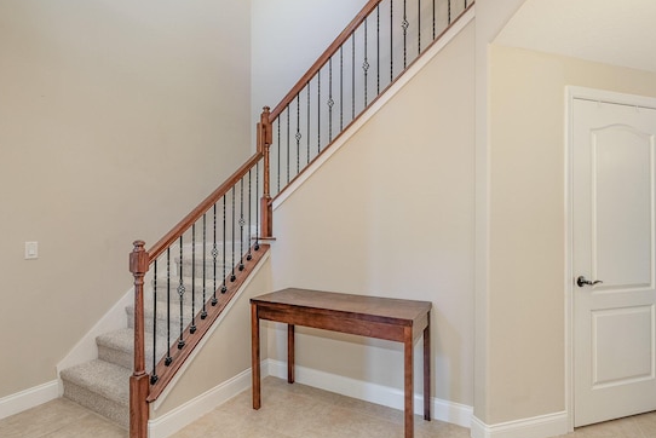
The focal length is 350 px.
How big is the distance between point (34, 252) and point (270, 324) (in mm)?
1880

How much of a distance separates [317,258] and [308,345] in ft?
2.45

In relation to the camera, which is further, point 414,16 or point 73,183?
point 414,16

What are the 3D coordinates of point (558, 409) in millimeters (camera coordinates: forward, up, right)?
(2224, -1187, 1426)

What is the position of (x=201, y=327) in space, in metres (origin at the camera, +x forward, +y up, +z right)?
(2.44, -0.77, -0.90)

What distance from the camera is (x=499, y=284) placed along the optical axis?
84.6 inches

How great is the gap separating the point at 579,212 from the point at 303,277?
6.51 ft

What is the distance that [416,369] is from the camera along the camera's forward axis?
2.50 metres

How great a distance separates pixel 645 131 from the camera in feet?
8.16

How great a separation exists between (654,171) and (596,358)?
133 centimetres

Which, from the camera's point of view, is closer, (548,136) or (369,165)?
(548,136)

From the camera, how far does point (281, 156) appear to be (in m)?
4.35

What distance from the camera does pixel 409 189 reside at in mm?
2528

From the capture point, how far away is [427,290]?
2.46m

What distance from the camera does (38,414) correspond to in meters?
2.31

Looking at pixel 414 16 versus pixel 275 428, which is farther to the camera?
pixel 414 16

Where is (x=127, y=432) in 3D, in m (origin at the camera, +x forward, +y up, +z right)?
(2.15, -1.37, -1.28)

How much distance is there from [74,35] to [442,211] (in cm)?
314

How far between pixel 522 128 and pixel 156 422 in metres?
2.86

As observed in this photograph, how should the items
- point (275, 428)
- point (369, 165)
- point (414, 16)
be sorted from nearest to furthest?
point (275, 428), point (369, 165), point (414, 16)

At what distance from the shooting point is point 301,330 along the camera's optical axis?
116 inches

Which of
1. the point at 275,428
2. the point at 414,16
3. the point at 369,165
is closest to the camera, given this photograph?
the point at 275,428

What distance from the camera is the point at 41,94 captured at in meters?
2.54
